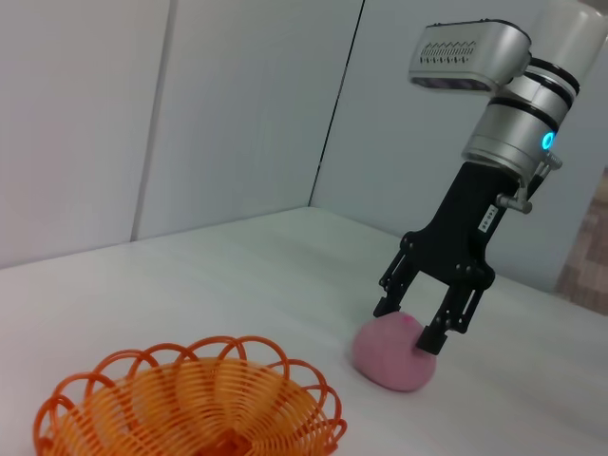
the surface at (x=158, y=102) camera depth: 22 in.
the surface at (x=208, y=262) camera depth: 23 in.
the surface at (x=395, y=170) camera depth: 34 in.
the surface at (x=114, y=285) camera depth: 19 in.
